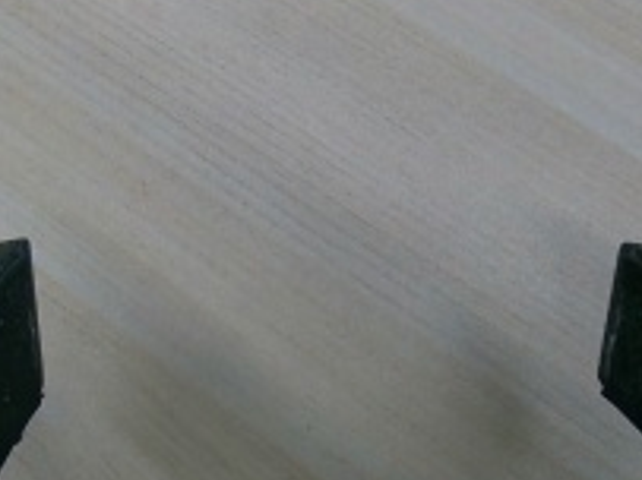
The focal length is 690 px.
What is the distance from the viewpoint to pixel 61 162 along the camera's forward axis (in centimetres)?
13.0

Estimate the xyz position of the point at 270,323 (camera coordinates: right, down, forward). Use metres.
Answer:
(-0.010, 0.015, 0.127)

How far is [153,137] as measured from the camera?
0.436 ft

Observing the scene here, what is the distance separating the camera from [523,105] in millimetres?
139

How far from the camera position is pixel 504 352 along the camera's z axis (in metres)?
0.129

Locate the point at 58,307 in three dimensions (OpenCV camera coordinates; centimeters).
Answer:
(-4.9, 1.3, 12.4)

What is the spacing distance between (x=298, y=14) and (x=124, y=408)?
8.5 cm

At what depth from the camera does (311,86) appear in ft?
0.452

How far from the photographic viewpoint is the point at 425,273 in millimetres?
131

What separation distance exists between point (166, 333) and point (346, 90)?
5.9cm

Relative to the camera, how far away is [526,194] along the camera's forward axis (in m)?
0.136

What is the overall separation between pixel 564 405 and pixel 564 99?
5.9 centimetres

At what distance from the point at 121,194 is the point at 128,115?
0.054ft

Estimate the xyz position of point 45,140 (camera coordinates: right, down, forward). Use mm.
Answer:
(-54, -20, 131)

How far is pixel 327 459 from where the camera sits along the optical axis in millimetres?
122

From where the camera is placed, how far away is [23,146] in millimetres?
131

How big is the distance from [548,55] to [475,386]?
68 millimetres
